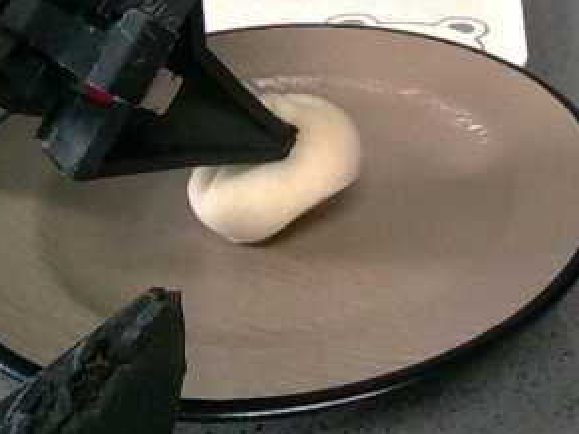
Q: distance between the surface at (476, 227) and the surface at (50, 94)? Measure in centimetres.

14.5 centimetres

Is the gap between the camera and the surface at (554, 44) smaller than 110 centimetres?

Yes

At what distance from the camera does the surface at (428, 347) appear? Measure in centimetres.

20.7 centimetres

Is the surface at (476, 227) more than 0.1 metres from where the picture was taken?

Yes

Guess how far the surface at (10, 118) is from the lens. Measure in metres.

0.312 metres

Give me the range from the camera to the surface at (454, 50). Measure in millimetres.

340 millimetres

